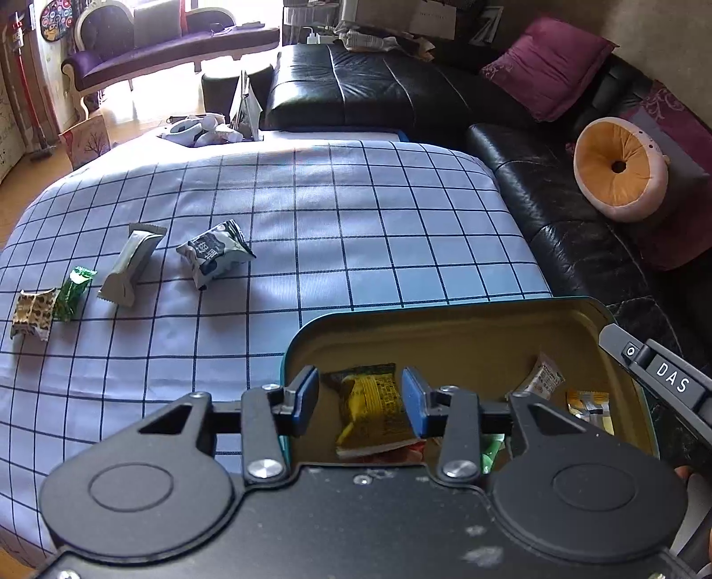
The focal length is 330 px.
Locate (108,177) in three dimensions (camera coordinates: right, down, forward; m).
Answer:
(-0.300, -0.135, 0.285)

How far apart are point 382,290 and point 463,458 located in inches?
8.09

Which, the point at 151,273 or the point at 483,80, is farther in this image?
the point at 483,80

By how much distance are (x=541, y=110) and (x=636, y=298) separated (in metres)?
1.00

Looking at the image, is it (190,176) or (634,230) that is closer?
(190,176)

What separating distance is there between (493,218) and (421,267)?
0.11 metres

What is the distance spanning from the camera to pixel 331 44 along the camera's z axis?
1.43m

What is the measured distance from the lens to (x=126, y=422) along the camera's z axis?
175 millimetres

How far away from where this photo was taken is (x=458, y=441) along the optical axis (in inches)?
2.77

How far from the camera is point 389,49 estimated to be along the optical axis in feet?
4.34

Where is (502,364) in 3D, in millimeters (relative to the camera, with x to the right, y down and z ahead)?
(107, 56, 243)

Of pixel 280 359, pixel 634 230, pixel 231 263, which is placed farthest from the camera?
pixel 634 230

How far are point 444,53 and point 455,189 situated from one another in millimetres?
1609

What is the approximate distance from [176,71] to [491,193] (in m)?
2.74

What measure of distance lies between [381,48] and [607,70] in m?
1.10

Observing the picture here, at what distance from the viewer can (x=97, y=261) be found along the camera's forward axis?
0.779ft

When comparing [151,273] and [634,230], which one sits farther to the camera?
[634,230]

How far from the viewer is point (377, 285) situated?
0.27 metres

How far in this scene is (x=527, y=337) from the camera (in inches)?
10.22

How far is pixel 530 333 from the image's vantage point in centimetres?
26.2

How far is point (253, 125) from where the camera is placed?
2.353ft

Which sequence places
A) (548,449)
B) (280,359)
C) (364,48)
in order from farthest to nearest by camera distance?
1. (364,48)
2. (280,359)
3. (548,449)

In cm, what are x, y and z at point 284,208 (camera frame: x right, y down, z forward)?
(-7.5, -7.8, 29.6)
